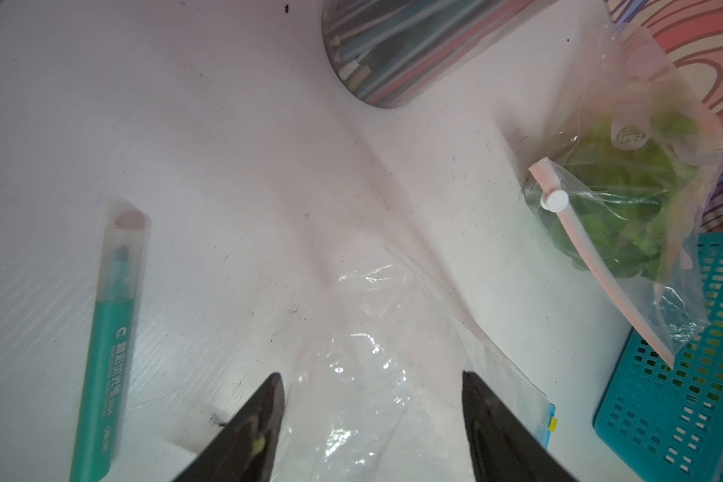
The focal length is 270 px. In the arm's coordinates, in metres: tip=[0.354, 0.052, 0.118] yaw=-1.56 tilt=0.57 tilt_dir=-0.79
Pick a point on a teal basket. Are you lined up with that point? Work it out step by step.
Teal basket: pixel (666, 419)
Spot straight below the gripper: (310, 303)
Gap right in the image ≈ 0.364 m
Gap up in the image ≈ -0.150 m
Image right, in the arm's axes = (cos(yaw), sin(yaw)) = (cos(-1.56), sin(-1.56)) = (0.011, -1.000)
Image up, in the arm's axes = (-sin(yaw), cos(yaw)) = (1.000, 0.011)
Move = gap right × image right + gap up × image up = 0.364 × (0.011, -1.000) + (-0.150) × (1.000, 0.011) = (-0.146, -0.366) m
Target = tip + move = (0.354, 0.052) + (-0.146, -0.366) = (0.208, -0.314) m
Distance to move = √((-0.146)² + (-0.366)²) = 0.394 m
Lined up (within 0.02 m)? 0.394 ≥ 0.02, so no
